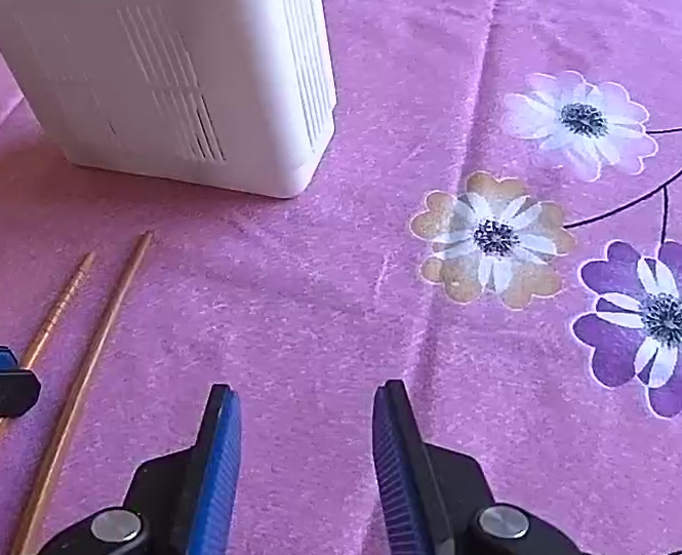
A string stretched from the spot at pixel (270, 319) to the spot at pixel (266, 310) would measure 5 mm.
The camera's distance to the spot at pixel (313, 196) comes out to 263 mm.
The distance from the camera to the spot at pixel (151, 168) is 273 mm.
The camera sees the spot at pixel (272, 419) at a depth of 206 mm.
